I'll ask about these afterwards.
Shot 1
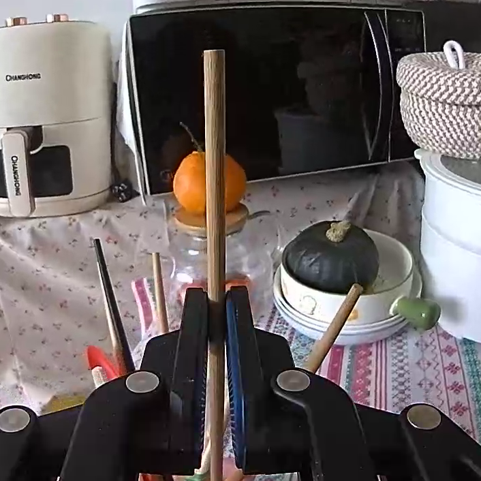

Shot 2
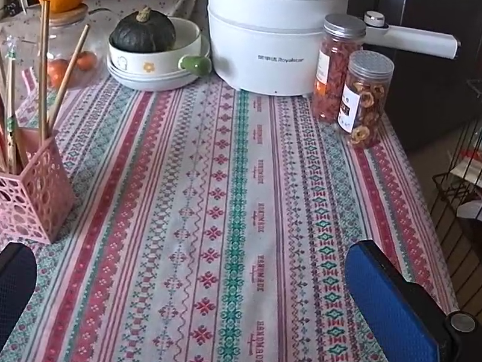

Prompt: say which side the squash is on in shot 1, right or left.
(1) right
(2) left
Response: 1

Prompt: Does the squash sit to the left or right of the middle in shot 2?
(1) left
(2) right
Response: 1

